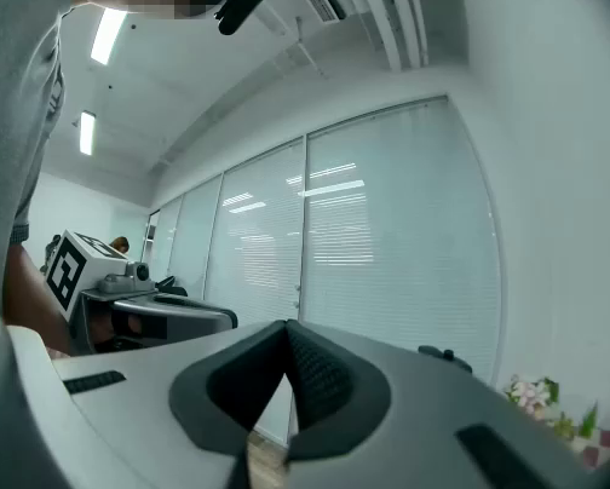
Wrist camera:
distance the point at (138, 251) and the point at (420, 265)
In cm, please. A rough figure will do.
I get 458 centimeters.
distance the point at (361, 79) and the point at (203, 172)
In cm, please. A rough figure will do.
I get 210 centimeters.
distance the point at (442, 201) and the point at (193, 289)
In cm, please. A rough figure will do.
I get 223 centimeters.
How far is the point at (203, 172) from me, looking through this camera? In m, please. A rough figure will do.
The camera is 2.10 meters from the point at (203, 172).
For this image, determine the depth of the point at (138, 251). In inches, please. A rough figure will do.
The point at (138, 251) sits about 117 inches away.
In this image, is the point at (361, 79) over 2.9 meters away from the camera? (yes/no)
No
